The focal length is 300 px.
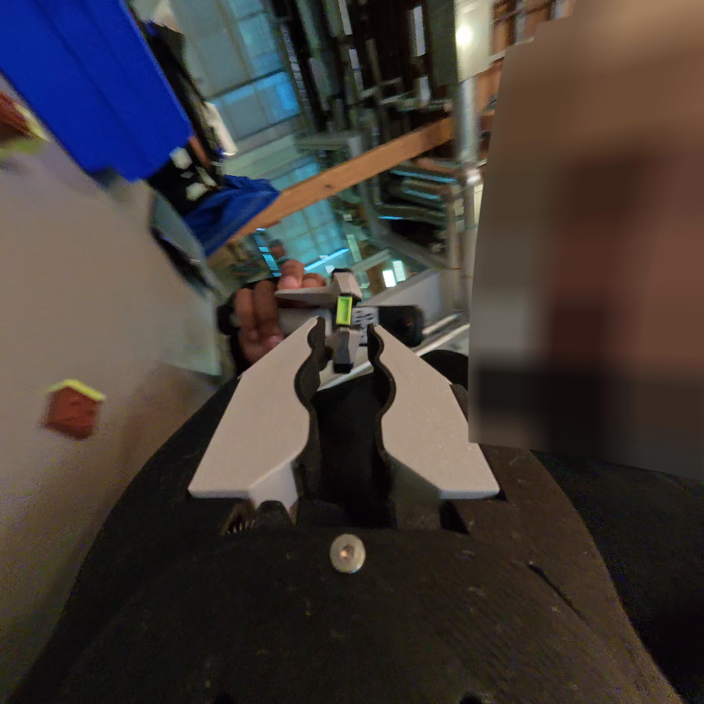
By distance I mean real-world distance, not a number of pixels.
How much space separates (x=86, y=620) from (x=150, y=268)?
0.330 m

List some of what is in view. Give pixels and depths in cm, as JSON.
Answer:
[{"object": "lime brick", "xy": [344, 309], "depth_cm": 16.0}]

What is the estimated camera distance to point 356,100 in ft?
12.467

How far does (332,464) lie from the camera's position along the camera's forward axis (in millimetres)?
266

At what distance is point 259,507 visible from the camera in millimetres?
63

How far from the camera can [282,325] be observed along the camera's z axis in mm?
254

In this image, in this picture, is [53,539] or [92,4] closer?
[53,539]

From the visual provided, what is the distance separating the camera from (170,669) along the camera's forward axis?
0.127 feet

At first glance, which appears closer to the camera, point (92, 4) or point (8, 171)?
point (8, 171)

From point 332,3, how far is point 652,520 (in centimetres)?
511.6

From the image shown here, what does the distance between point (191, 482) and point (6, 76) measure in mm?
355

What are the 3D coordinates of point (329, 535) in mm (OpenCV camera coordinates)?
(-4, 33, 52)

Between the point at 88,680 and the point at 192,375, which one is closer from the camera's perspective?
the point at 88,680

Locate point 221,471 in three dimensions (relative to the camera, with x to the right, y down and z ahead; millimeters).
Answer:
(-30, 27, 68)

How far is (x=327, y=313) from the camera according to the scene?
0.816ft

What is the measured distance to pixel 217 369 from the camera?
13.06 inches

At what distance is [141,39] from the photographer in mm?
225

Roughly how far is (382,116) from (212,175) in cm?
306.6
